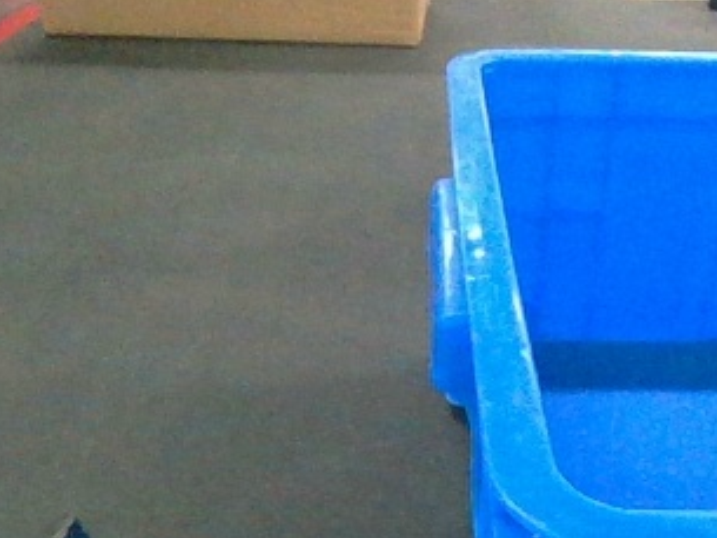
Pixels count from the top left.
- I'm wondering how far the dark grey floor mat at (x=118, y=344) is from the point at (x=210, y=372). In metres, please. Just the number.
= 0.067
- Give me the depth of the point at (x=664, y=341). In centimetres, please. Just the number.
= 51.6
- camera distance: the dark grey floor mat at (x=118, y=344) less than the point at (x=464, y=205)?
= No
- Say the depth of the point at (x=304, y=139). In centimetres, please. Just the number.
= 88.6
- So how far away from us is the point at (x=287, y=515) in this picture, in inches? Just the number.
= 16.7
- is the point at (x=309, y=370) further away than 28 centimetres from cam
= Yes
